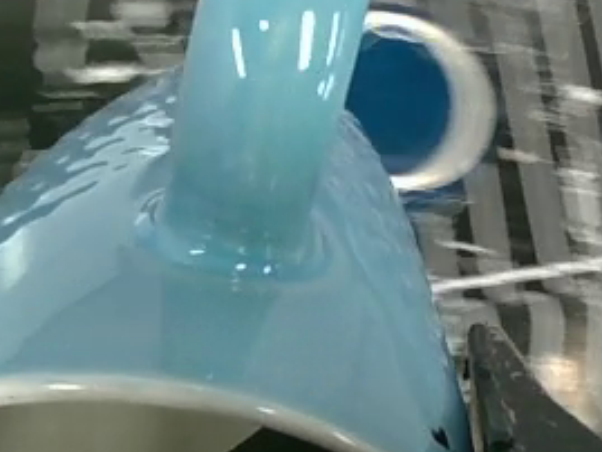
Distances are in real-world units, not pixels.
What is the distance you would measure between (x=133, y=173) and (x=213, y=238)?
25 mm

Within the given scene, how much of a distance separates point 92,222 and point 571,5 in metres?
0.425

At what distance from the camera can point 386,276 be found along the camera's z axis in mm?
111

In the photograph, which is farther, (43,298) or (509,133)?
(509,133)

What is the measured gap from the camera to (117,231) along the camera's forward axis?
4.04 inches

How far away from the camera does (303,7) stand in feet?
0.280

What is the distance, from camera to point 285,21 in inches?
3.35

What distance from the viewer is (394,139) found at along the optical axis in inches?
12.78

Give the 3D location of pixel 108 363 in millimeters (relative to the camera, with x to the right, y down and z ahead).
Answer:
(-17, 13, 84)

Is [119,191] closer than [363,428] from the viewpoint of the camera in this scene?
No

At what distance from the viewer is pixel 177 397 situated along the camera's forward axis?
3.26 inches

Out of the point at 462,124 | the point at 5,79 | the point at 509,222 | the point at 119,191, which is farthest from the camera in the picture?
the point at 509,222

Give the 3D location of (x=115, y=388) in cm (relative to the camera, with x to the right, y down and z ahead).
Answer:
(-1.6, 1.5, 8.3)

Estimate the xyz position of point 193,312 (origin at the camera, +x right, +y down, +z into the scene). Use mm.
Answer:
(-10, 9, 91)

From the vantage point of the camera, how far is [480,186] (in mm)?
441

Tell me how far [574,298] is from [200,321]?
38.4 cm

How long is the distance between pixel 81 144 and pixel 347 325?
5.6 centimetres

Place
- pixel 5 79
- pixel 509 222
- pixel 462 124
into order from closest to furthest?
pixel 462 124, pixel 5 79, pixel 509 222

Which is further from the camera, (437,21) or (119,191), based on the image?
(437,21)

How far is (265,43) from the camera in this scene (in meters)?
0.085

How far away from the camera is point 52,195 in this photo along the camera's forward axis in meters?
0.114

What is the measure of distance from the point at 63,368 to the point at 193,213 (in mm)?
21

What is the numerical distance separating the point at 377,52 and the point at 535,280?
170 millimetres
